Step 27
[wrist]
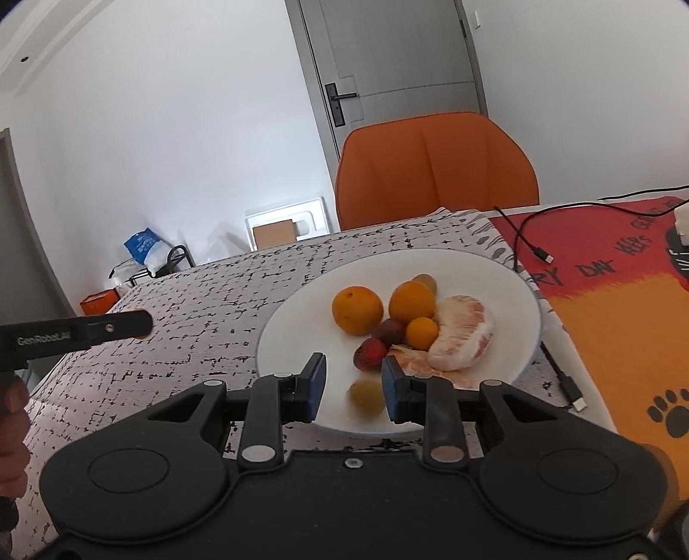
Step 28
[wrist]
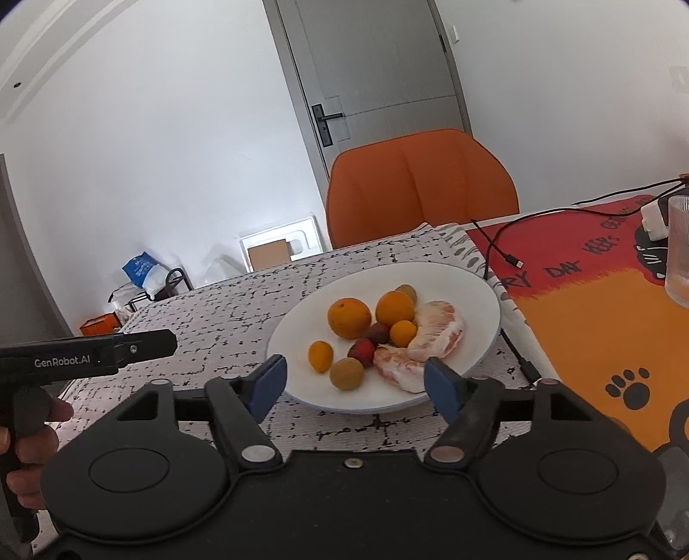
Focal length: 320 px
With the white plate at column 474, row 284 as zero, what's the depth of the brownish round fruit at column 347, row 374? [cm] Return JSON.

{"value_cm": -3.8}

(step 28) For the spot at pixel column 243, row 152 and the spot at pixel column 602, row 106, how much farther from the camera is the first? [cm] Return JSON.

{"value_cm": 106.3}

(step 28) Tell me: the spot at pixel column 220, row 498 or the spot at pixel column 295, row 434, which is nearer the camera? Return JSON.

{"value": "spot at pixel column 220, row 498"}

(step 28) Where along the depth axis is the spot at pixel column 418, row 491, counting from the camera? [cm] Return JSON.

{"value_cm": 4.6}

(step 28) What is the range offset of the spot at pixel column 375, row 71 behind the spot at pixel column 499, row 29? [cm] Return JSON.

{"value_cm": 58.8}

